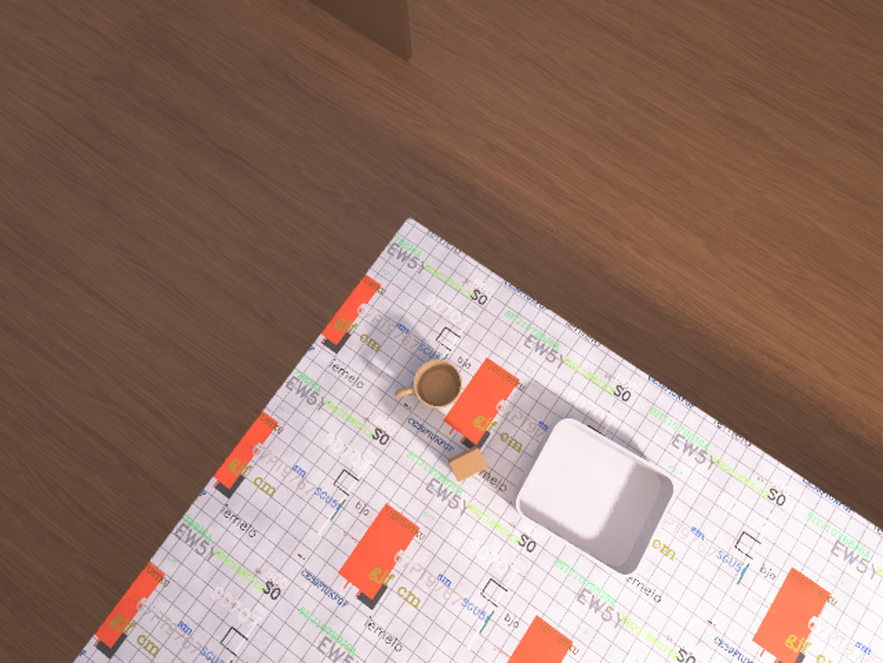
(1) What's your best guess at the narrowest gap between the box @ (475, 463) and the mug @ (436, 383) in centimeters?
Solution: 7.4
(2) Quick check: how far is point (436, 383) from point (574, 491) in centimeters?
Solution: 27.7
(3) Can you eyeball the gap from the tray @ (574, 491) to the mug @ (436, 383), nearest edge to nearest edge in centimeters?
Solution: 14.9
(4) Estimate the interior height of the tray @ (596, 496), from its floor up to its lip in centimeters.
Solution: 4.5
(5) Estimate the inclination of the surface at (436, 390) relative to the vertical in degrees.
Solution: 90
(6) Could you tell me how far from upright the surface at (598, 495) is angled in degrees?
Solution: 90
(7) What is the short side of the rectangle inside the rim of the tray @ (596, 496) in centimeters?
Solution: 15.8
